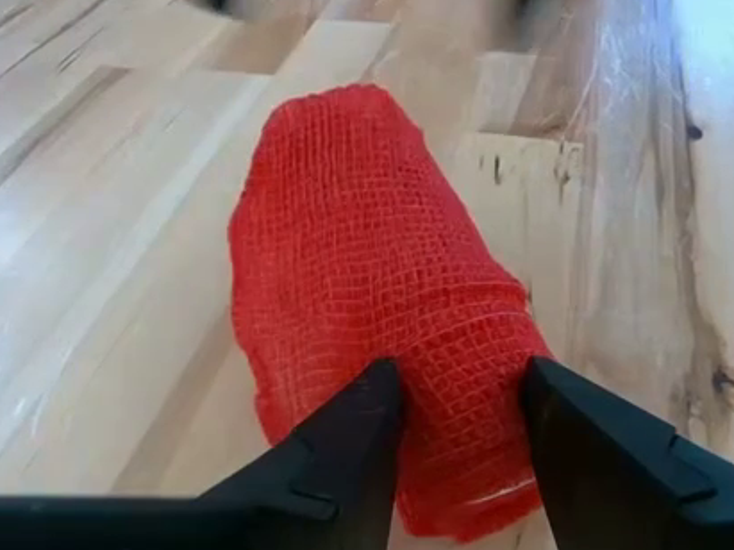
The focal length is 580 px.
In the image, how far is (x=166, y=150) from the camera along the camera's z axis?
0.799ft

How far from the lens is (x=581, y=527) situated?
0.07 m

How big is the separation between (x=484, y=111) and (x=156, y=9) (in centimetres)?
20.6

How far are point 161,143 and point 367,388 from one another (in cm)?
19.3

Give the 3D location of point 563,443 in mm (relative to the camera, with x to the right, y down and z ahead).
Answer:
(28, 24, 80)

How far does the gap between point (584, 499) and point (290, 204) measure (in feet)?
0.32

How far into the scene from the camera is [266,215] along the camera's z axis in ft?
0.48

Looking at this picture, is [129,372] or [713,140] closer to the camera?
[129,372]

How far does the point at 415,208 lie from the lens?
0.436ft

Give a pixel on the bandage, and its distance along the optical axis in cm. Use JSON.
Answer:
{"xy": [374, 302], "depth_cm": 12.0}

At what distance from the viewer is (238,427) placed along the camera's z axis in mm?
157

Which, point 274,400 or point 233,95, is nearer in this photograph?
point 274,400

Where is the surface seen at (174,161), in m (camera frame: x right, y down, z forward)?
(-0.078, -0.046, 0.239)

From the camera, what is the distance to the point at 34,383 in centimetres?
17.3

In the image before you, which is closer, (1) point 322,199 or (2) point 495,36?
(1) point 322,199

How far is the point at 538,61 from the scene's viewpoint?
261 mm

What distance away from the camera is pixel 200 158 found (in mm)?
238
